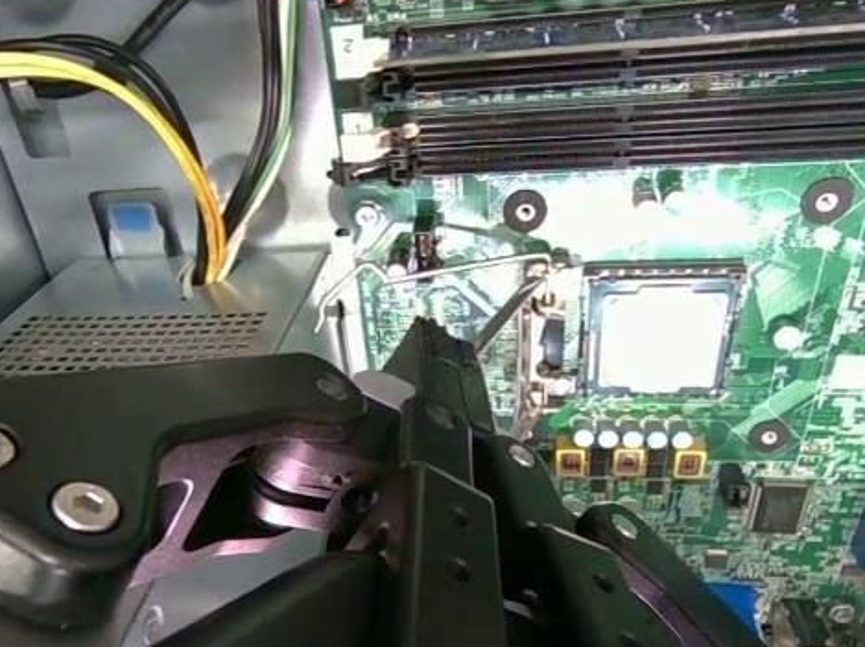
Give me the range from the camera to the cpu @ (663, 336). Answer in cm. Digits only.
20.6
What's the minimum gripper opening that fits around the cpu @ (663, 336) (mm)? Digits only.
39
